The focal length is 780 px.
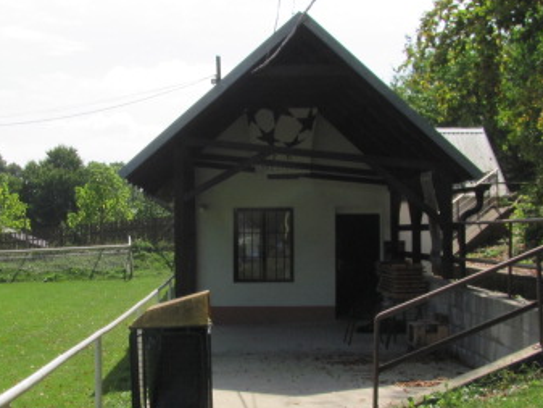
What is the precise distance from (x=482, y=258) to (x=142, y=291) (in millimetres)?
10503

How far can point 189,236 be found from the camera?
11637mm

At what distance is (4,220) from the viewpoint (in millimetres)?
53583

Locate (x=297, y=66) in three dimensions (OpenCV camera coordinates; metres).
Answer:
(0.35, -1.89, 11.04)

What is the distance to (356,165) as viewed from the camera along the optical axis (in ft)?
47.4

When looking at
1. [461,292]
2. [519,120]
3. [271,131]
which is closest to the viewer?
[461,292]

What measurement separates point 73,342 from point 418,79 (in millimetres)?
7760

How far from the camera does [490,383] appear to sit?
7386mm

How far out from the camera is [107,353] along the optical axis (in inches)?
479

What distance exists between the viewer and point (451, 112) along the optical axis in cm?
1612

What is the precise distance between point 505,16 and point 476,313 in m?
4.67

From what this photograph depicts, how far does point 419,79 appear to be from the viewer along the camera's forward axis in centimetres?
1450

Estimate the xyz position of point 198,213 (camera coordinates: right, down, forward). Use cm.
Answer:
(-135, 18, 1452)

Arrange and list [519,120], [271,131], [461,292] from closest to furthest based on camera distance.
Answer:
[461,292], [271,131], [519,120]

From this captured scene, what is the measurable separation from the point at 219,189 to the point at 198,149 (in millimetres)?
1353

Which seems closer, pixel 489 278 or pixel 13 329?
pixel 489 278

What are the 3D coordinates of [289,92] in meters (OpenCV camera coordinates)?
(0.28, -1.79, 12.85)

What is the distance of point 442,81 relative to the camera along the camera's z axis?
15071 mm

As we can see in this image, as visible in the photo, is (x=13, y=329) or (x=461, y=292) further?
(x=13, y=329)

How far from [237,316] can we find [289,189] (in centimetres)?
255

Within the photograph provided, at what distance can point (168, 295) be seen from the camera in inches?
586

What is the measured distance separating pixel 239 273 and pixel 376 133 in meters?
3.56

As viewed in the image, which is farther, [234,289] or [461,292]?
[234,289]
